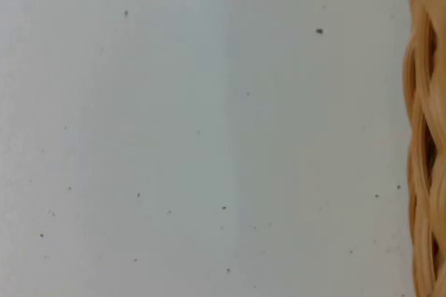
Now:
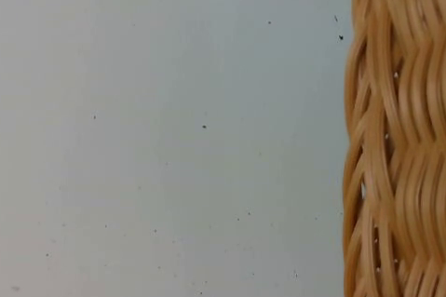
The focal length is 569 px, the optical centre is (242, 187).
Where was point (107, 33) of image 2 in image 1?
out of view
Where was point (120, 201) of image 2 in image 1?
[167, 150]
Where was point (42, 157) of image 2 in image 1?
[40, 71]
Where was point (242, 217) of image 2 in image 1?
[391, 190]
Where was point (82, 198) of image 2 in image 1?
[102, 142]
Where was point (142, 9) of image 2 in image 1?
out of view
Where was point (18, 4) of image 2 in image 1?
out of view
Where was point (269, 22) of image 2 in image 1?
out of view
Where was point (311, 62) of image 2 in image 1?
out of view
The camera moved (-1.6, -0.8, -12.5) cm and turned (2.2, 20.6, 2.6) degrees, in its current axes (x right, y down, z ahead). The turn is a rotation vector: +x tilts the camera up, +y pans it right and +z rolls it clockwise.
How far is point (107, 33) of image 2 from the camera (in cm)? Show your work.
Same point in image 1: out of view, so can't triangulate
Depth ~ 26.0 cm
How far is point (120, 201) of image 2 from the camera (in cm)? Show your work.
Same point in image 1: (167, 150)
Lens distortion: small
Without the rotation = (167, 150) rotated by (-2.2, -20.6, -2.6) degrees = (-63, 178)
Shift in x = -63 - 120 = -183 px
Pixels from centre = -63 - 242 = -305 px
Depth = (focal length * move right - pixels from centre * move ahead) / shift = (569 * (-1.6) - (-305) * (-12.5)) / (-183) = (-910.4 - 3812.5) / (-183) = -4722.9 / (-183) = 25.8 cm
